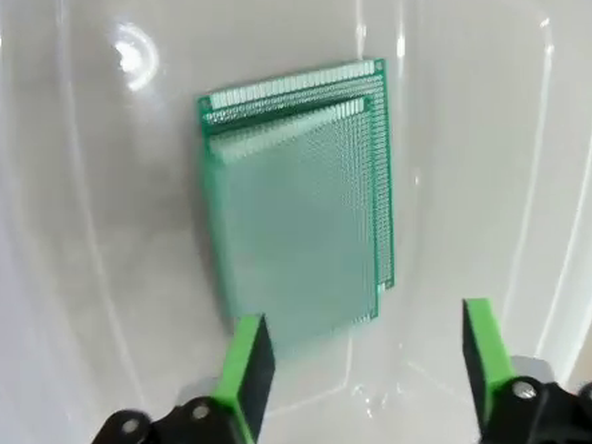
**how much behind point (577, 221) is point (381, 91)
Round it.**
By about 5 centimetres.

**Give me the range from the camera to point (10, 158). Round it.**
About 15 centimetres from the camera.

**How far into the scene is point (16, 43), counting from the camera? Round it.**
14 centimetres.

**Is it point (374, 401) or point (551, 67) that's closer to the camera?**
Point (551, 67) is closer to the camera.

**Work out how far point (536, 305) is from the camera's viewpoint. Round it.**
It's about 18 centimetres away.

